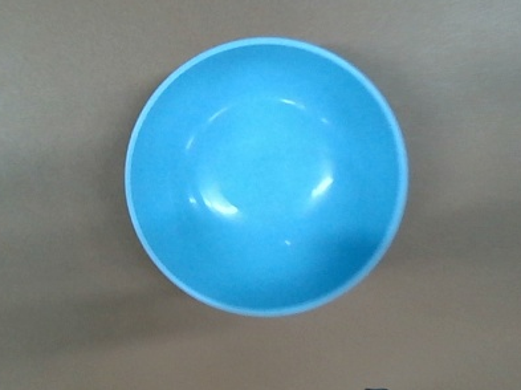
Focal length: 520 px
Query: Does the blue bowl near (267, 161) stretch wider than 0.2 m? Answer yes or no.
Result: no
